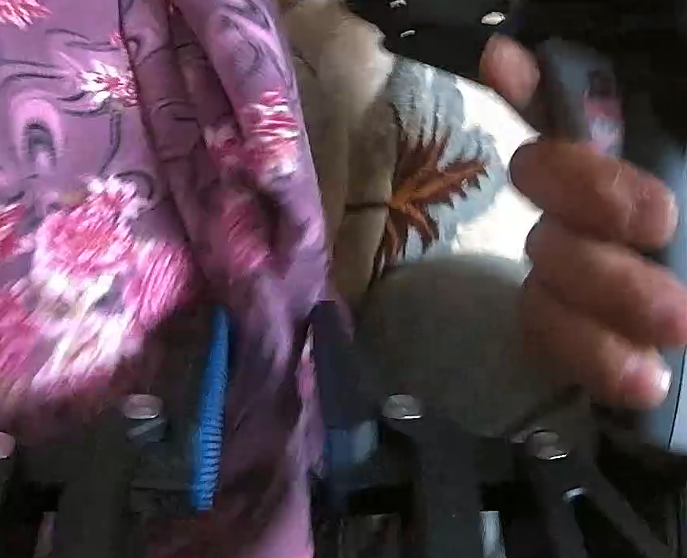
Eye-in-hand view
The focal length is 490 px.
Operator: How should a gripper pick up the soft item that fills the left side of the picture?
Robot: Pinch a loose fold gently and lift slowly so it does not snag or slip.
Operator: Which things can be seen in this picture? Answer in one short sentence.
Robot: There is purple floral fabric, leaf-patterned fabric, a person's hand holding a dark object, a blue ridged strip and black parts with metal screws.
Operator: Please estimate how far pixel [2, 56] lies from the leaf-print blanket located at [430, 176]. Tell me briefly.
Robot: Approximately 213 mm.
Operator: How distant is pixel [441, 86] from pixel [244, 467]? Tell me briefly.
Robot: The distance is about 243 mm.
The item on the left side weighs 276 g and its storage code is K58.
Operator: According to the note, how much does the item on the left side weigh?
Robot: 276 g
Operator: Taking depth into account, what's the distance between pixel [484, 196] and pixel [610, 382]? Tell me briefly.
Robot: ~191 mm
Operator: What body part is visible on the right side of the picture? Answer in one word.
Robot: Hand
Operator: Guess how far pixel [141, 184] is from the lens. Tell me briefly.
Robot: 125 mm, roughly.
